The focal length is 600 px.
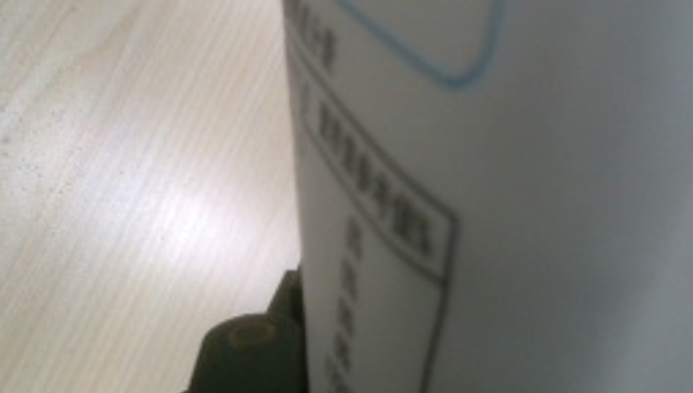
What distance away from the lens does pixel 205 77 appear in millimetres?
257

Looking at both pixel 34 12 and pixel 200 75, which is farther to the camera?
pixel 200 75

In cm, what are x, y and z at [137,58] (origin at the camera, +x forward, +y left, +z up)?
(21.0, 6.9, 4.7)

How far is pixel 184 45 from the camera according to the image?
9.18 inches

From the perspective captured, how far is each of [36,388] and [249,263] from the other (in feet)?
0.57

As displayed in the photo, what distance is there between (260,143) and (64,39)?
16.6cm

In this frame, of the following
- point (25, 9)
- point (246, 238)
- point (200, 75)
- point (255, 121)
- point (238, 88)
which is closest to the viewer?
point (25, 9)

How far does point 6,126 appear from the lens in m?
0.17

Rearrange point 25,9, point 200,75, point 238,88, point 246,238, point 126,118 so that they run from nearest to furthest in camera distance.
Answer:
point 25,9 < point 126,118 < point 200,75 < point 238,88 < point 246,238

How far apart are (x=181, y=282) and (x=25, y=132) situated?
0.14 m

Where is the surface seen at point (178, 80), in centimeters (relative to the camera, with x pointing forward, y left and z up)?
(23.9, 6.3, 4.5)

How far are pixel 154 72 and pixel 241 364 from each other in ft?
0.56

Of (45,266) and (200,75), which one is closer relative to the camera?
(45,266)

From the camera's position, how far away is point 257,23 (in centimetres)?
28.6

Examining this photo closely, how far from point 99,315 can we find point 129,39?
0.11m

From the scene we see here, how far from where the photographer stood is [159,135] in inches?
9.41

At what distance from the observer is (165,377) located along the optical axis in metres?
0.32

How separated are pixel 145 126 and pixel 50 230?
2.01 inches

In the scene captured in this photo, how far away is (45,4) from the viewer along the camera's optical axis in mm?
166

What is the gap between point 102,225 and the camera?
0.22 meters

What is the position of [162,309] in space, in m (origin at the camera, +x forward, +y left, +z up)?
(0.290, 0.084, -0.053)

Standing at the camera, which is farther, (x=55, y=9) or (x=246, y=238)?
(x=246, y=238)

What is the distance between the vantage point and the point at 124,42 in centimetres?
20.1
